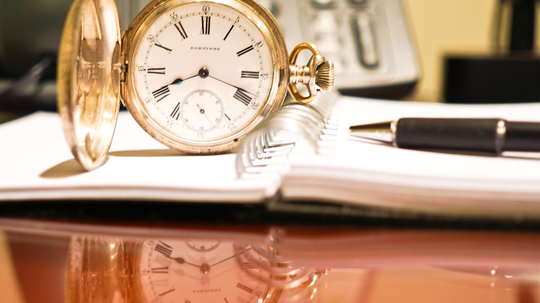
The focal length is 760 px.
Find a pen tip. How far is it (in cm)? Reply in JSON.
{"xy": [374, 132], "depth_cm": 24.2}
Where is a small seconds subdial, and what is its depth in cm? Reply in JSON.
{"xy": [202, 111], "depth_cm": 24.5}
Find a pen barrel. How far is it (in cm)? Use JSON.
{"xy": [449, 133], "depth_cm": 22.8}
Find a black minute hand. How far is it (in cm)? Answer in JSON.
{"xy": [232, 85], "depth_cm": 24.5}
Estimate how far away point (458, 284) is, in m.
0.172
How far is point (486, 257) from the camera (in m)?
0.184
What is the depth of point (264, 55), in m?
0.244
